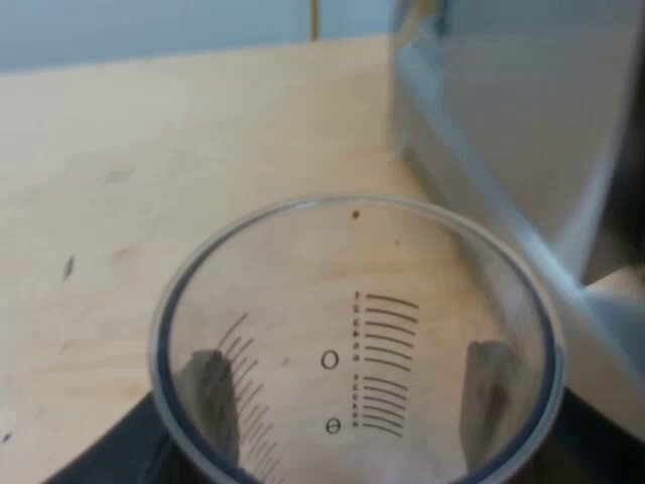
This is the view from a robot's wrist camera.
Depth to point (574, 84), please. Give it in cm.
16.8
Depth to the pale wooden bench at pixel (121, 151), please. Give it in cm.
33.0
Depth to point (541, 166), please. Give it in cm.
19.1
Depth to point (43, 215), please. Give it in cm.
29.0
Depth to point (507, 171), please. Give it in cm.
21.3
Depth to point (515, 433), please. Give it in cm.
9.0
